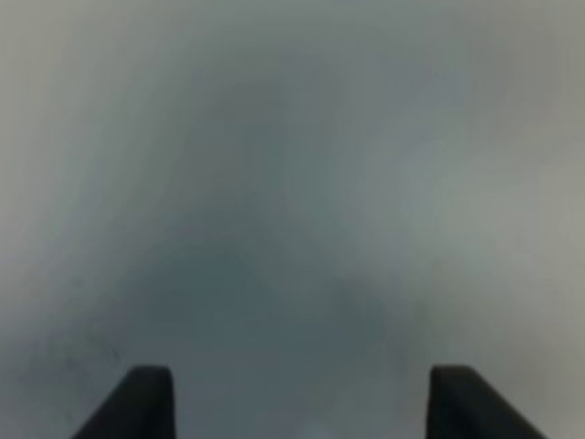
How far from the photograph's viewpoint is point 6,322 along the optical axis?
7.99 inches

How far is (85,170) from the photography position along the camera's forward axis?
0.209 meters

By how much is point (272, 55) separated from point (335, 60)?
0.016 metres

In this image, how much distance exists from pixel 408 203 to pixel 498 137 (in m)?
0.029

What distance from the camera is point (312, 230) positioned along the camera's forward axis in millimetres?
208

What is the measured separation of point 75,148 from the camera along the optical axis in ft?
0.686

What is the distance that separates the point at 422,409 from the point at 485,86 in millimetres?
83

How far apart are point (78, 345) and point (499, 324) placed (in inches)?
4.05

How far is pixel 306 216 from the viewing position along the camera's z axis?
208 millimetres

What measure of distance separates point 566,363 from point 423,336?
0.035 metres

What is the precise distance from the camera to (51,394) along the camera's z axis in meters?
0.201

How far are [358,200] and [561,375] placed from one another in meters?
0.064

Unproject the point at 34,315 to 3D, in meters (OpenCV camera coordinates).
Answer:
(-0.063, 0.024, 0.203)

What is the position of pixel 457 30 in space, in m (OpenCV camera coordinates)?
(0.043, -0.049, 0.216)

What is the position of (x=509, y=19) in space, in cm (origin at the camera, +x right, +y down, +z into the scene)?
(5.7, -5.2, 21.7)

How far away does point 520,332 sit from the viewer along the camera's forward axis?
0.673 feet

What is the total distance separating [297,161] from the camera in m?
0.210

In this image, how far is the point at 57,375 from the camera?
202mm
